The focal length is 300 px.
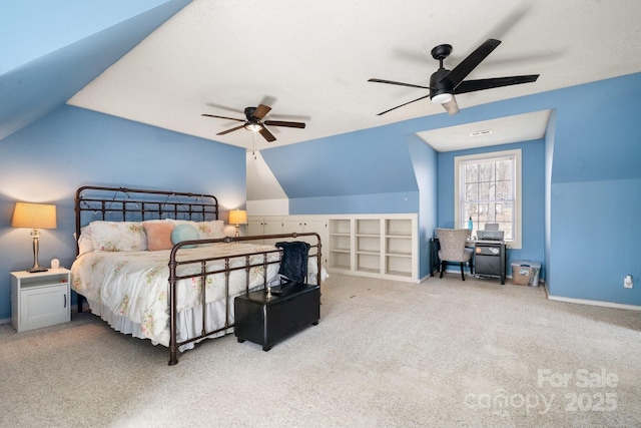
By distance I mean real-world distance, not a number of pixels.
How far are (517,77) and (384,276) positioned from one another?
387cm

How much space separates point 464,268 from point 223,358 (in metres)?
4.79

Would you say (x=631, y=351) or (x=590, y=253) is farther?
(x=590, y=253)

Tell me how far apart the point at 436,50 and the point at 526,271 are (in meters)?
4.04

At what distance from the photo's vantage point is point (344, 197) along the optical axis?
6199 millimetres

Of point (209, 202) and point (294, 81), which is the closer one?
point (294, 81)

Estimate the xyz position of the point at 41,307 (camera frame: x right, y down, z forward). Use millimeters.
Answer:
(-2901, 969, 3152)

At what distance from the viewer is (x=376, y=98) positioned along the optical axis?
143 inches

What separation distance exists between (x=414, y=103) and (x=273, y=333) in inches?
123

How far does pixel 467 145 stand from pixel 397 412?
4.93 m

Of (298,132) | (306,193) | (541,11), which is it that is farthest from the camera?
(306,193)

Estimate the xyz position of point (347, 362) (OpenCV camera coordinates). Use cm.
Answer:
(21, 117, 240)

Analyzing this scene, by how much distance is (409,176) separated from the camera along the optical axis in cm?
509

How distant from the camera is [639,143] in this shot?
341 cm

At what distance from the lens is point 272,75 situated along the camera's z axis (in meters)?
3.00

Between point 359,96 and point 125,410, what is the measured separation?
349 centimetres

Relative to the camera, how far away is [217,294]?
2.71m

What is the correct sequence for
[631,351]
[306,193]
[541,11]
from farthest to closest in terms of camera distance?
[306,193] > [631,351] > [541,11]

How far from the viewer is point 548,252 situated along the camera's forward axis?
4.37 metres

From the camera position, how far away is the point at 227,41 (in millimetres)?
2404

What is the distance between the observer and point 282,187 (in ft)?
22.4

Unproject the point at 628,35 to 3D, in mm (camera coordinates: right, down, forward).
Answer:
(2465, -1427, 2426)

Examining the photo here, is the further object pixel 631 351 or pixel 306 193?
pixel 306 193
